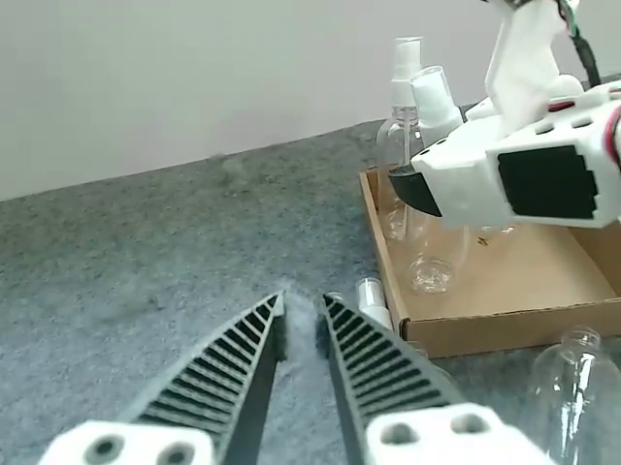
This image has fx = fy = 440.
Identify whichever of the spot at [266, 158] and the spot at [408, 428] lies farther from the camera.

The spot at [266, 158], I'd say.

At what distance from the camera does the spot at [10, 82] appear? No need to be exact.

Roughly 404mm.

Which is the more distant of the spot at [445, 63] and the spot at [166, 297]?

The spot at [445, 63] is the more distant one.

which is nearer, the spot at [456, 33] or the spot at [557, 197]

The spot at [557, 197] is in front.

